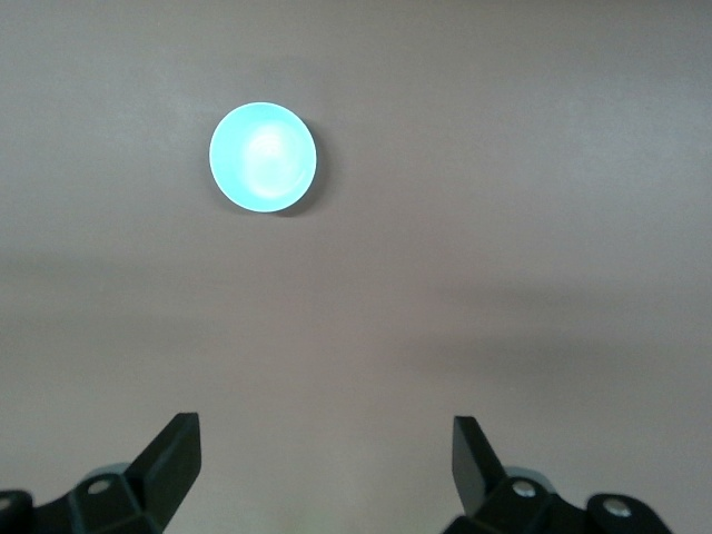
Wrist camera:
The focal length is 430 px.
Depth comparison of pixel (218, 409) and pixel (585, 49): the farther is pixel (218, 409).
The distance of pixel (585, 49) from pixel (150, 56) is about fifty centimetres.
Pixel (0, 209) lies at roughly fifty-three centimetres from the camera.
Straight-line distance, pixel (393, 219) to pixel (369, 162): seven centimetres.
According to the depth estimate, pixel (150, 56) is fifty centimetres from the camera.
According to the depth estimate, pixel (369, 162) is fifty-two centimetres from the camera.
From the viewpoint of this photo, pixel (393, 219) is fifty-three centimetres away.
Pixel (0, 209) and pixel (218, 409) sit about thirty-seven centimetres from each other.
